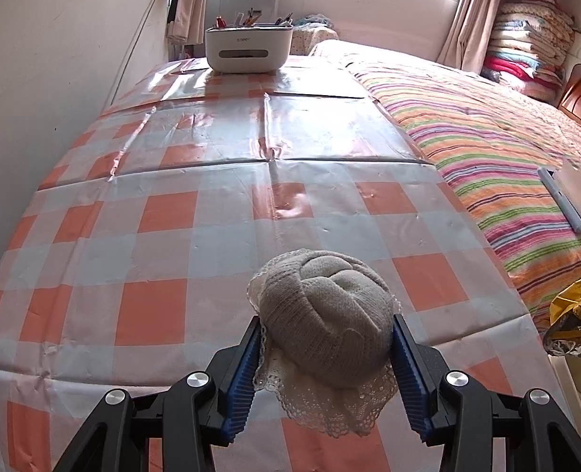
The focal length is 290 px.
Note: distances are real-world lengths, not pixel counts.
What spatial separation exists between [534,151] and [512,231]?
368mm

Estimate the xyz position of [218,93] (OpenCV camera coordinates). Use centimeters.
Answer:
(-14.7, -28.0, 51.3)

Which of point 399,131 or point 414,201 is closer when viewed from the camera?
point 414,201

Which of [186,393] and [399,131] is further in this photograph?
[399,131]

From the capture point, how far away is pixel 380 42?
7.022ft

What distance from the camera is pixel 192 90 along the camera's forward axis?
527 millimetres

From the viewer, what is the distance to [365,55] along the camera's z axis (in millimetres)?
933

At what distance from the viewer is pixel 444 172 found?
0.396 meters

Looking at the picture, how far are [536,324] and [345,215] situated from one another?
29.0 centimetres

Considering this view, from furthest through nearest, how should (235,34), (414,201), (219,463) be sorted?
(235,34) > (414,201) > (219,463)

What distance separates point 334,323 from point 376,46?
281.5 cm

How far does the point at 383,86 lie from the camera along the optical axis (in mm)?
658

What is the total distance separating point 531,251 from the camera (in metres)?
0.264

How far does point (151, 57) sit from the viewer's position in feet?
3.350

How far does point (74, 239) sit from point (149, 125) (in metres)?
0.250

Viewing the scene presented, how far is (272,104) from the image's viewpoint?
0.473 metres

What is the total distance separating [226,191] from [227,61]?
1.527 feet

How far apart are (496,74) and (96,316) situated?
9.646ft

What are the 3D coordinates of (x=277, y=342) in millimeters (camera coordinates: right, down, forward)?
(-5, 38, 101)

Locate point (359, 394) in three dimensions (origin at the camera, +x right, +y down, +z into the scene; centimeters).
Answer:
(2.4, 5.7, 9.2)

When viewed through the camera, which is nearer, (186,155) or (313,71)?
(186,155)

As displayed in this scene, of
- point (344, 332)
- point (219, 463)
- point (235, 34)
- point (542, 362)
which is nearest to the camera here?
point (344, 332)

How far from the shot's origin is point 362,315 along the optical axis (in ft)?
0.302
